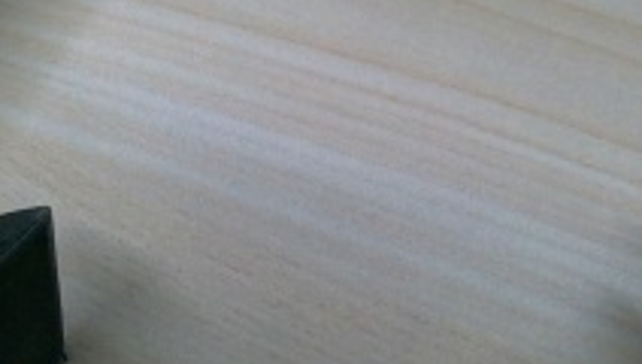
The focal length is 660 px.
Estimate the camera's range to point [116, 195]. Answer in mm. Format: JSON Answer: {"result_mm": 109}
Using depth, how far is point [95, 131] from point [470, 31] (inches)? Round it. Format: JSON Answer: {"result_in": 3}
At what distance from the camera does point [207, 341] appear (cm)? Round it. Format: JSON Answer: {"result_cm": 10}
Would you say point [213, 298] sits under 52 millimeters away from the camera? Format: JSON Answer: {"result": false}
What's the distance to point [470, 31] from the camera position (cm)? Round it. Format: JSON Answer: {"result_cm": 13}
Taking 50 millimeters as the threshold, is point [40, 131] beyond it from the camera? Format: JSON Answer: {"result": true}
